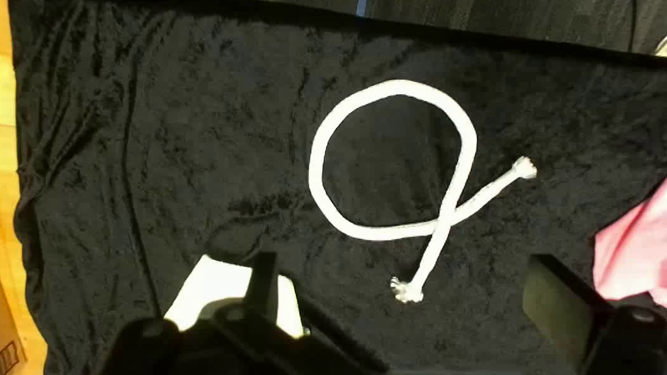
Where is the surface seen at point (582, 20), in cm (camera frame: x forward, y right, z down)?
(117.3, 60.9, -40.7)

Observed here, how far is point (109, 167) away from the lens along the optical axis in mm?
513

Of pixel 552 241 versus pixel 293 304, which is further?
pixel 293 304

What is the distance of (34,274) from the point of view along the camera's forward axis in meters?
0.561

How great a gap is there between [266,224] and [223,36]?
0.202 meters

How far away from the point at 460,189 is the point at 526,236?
8.8cm

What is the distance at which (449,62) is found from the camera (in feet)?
1.425

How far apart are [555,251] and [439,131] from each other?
17.7cm

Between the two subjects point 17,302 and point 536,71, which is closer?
point 536,71

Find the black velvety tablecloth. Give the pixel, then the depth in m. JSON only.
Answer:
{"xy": [194, 133], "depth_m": 0.490}

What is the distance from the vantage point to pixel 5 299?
0.587 meters

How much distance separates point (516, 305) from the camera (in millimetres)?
511

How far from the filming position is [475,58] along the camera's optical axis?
0.431 metres

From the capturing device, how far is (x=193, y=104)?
1.572 feet

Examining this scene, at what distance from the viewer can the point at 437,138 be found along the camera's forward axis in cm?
46.0

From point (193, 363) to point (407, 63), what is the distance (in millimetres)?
382

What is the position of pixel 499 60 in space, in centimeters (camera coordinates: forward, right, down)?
(42.9, 15.0, -11.4)

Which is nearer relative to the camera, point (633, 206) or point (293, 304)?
point (633, 206)
